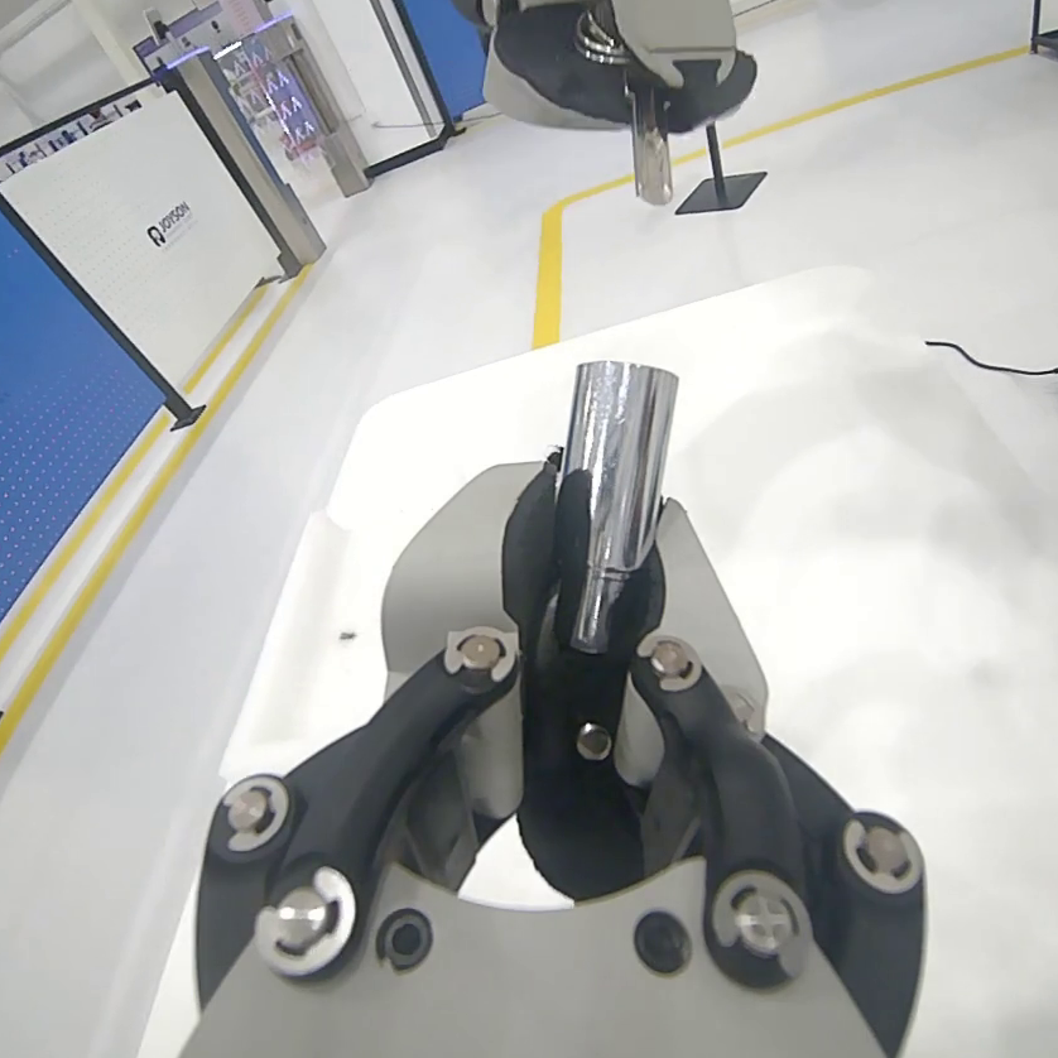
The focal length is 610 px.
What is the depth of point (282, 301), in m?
3.476
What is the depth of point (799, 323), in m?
0.583
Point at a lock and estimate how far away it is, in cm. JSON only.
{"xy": [615, 496], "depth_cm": 10.7}
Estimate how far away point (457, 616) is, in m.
0.092
